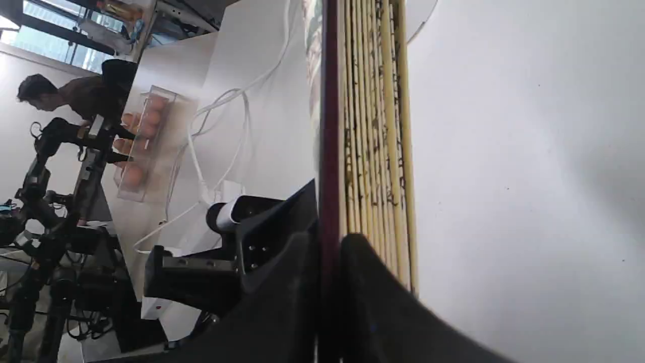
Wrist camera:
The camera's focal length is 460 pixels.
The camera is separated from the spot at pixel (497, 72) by 36cm.
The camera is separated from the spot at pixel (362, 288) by 9cm.
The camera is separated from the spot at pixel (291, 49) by 71cm.
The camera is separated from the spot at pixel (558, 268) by 29cm.
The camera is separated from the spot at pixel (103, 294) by 123cm.
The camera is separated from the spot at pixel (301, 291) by 9cm.
